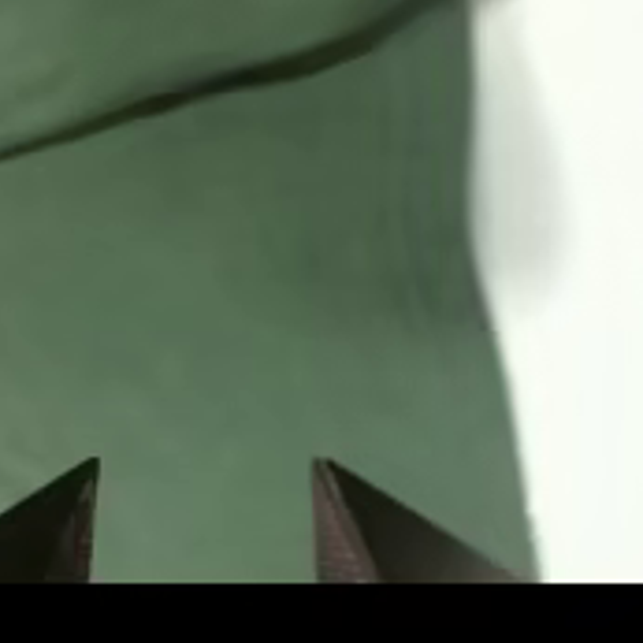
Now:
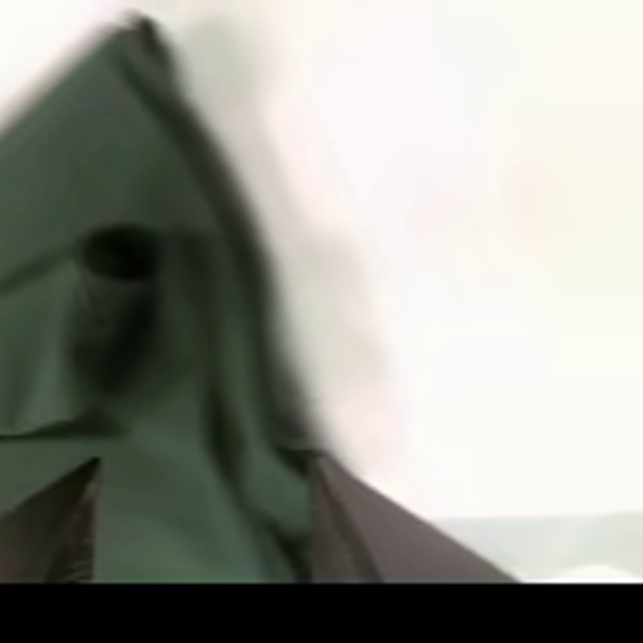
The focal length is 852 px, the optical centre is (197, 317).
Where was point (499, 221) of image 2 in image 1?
out of view
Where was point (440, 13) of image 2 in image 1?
out of view
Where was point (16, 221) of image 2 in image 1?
out of view
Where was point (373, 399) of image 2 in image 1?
out of view
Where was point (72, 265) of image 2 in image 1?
out of view
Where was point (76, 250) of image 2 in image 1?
out of view
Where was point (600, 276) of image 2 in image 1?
out of view
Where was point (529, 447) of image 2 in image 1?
out of view
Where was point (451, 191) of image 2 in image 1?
out of view
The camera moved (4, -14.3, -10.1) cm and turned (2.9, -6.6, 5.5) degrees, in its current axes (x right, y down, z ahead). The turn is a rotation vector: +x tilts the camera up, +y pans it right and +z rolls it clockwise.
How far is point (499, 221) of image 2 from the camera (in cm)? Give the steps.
Same point in image 1: out of view, so can't triangulate
Depth: about 19.8 cm
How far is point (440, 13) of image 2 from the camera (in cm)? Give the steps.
Same point in image 1: out of view, so can't triangulate
Depth: about 19.0 cm
